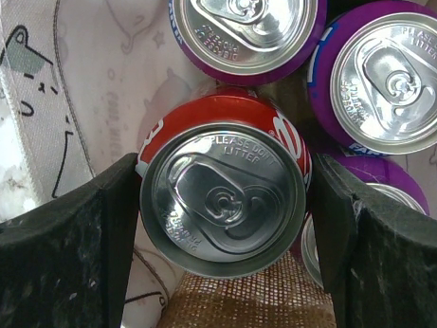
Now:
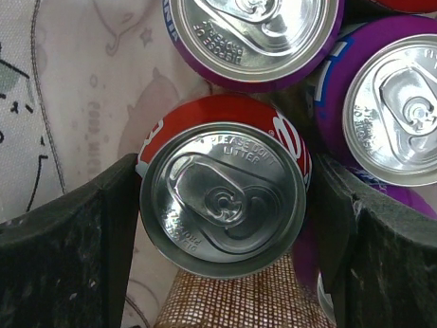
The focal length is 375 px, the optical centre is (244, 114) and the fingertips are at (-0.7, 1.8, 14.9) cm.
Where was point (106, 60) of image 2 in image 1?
[122, 57]
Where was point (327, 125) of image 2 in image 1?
[319, 103]
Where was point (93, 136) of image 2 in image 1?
[113, 123]
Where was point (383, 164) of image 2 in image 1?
[373, 136]
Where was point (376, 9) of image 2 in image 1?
out of view
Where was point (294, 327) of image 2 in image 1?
[302, 296]
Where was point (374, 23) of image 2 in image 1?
[355, 9]
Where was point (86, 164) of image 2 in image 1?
[109, 146]
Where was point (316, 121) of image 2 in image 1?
[310, 101]
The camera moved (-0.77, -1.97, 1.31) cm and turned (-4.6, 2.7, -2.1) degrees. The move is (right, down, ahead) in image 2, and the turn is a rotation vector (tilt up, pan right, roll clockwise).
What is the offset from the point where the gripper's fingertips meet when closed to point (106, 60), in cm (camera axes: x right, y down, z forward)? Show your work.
In image 1: (122, 57)
Lens distortion: small
Corrected for the turn = (122, 57) rotated by (4.6, -2.7, 2.1) degrees = (103, 20)
Shift in y = 20 - 60 = -40 px
Pixels from centre = 20 - 114 = -94 px
Depth = (focal length * move down - pixels from centre * move ahead) / shift = (375 * (-1.97) - (-94) * 1.31) / (-40) = (-738.75 - (-123.14)) / (-40) = -615.61 / (-40) = 15.4 cm
Right of the camera = (x - centre x) * depth / focal length = (106 - 244) * 15.4 / 375 = -5.7 cm
Down from the camera = (y - centre y) * depth / focal length = (60 - 114) * 15.4 / 375 = -2.2 cm
From the fingertips = (right, down, depth) - fingertips = (-5.7, -2.2, 15.4) - (-0.7, 1.8, 14.9) = (-5.0, -4.0, 0.5) cm
Is that point where the fingertips would close? no
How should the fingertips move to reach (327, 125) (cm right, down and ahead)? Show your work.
In image 1: (319, 103)
Lens distortion: small
Corrected for the turn = (319, 103) rotated by (4.6, -2.7, 2.1) degrees = (302, 75)
Shift in y = 75 - 125 = -50 px
Pixels from centre = 75 - 114 = -39 px
Depth = (focal length * move down - pixels from centre * move ahead) / shift = (375 * (-1.97) - (-39) * 1.31) / (-50) = (-738.75 - (-51.09)) / (-50) = -687.66 / (-50) = 13.8 cm
Right of the camera = (x - centre x) * depth / focal length = (327 - 244) * 13.8 / 375 = 3.1 cm
Down from the camera = (y - centre y) * depth / focal length = (125 - 114) * 13.8 / 375 = 0.4 cm
From the fingertips = (right, down, depth) - fingertips = (3.1, 0.4, 13.8) - (-0.7, 1.8, 14.9) = (3.8, -1.4, -1.1) cm
Is that point where the fingertips would close? maybe
